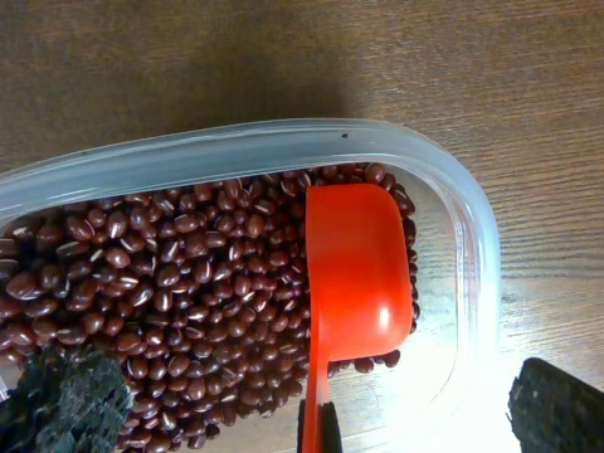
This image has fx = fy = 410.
please estimate depth for the red scoop at x=357, y=277
a) 12.1 cm
b) 20.1 cm
Answer:
a) 12.1 cm
Say which is nearer to the lens: the surface at x=19, y=63 or the red-brown beans at x=176, y=302.
a) the red-brown beans at x=176, y=302
b) the surface at x=19, y=63
Answer:
a) the red-brown beans at x=176, y=302
Need depth of the surface at x=285, y=152 from the camera.
a) 5.9 cm
b) 17.8 cm
c) 31.0 cm
d) 10.3 cm
Answer:
d) 10.3 cm
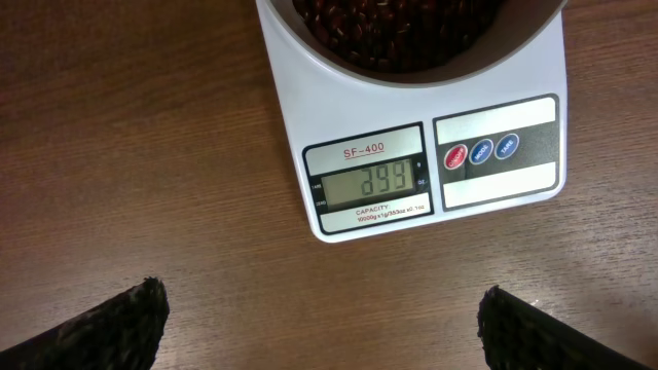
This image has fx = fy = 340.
please estimate depth for the red button at x=455, y=157
a) 18.9 cm
b) 2.2 cm
c) 4.5 cm
d) 9.3 cm
Answer:
a) 18.9 cm
Need depth of the surface at x=348, y=343 from the camera.
a) 10.7 cm
b) 23.3 cm
Answer:
b) 23.3 cm
